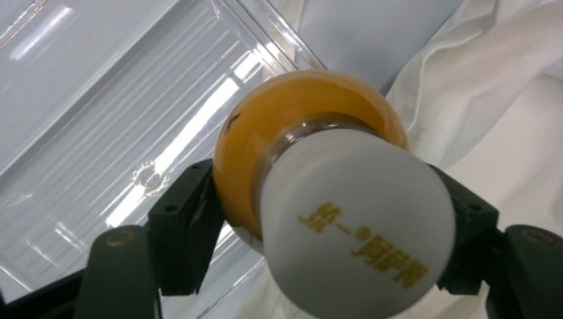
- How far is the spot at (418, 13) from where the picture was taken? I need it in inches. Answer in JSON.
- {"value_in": 8.3}
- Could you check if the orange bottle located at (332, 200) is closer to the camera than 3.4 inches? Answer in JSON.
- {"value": true}
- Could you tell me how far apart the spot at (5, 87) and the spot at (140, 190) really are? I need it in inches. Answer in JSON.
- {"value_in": 4.5}
